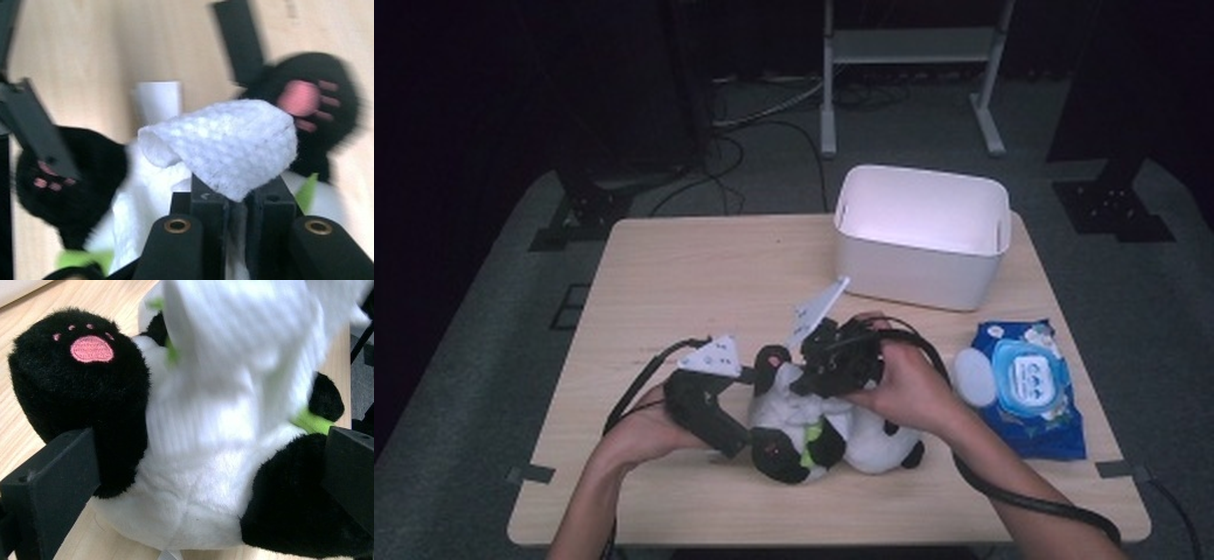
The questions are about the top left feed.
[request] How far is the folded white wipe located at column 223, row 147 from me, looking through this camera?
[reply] 9.2 centimetres.
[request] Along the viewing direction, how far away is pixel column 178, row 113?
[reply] 26.2 centimetres.
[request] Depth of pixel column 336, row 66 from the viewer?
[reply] 11.6 centimetres.
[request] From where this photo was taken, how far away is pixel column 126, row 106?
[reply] 26.6 centimetres.
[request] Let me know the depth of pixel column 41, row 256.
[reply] 22.5 centimetres.
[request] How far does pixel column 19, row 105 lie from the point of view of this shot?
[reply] 10.8 centimetres.
